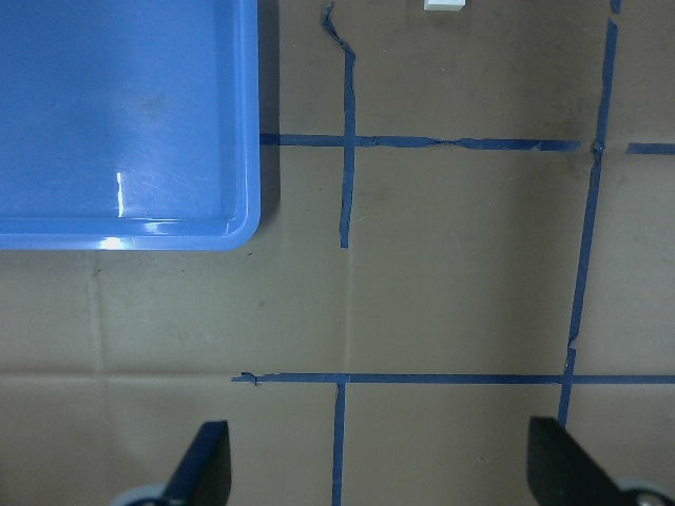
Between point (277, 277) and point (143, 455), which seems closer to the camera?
point (277, 277)

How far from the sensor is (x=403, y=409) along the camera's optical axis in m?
0.515

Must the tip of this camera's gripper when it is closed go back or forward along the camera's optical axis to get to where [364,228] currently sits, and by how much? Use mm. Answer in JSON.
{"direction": "forward", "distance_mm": 314}

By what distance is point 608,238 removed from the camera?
19.09 inches

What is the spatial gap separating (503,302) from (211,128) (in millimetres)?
332

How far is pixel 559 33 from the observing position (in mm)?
443

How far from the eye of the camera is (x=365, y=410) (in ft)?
1.687

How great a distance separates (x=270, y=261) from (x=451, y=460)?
0.961 feet

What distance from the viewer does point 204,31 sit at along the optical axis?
432 millimetres

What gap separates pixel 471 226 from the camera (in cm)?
47.7

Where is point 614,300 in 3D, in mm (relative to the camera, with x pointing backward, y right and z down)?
(-499, 277, 53)

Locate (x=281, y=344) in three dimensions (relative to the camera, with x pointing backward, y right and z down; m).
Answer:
(-0.496, -0.064, 0.096)

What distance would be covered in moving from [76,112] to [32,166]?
6.7 centimetres

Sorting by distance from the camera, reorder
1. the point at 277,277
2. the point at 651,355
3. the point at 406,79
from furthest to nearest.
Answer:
the point at 651,355 > the point at 277,277 > the point at 406,79

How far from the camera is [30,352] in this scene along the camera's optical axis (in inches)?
19.23

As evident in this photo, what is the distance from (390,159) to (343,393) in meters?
0.245

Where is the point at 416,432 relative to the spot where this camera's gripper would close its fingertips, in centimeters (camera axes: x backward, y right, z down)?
(-36.2, 6.6, 13.6)

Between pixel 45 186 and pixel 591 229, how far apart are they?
1.725 ft

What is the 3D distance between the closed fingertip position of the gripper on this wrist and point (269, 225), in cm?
33.2

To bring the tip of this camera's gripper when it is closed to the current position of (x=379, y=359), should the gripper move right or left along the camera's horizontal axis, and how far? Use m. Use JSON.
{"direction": "right", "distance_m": 0.026}

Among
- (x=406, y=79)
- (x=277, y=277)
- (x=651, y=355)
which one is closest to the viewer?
(x=406, y=79)

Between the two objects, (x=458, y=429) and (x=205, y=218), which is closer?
(x=205, y=218)

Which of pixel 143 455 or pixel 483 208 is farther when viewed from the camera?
pixel 143 455

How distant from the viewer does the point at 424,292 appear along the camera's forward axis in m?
0.490

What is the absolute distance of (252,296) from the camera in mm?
484

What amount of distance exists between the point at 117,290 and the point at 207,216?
11.7 cm

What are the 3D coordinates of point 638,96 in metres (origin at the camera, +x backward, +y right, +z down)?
(-0.457, 0.278, -0.144)
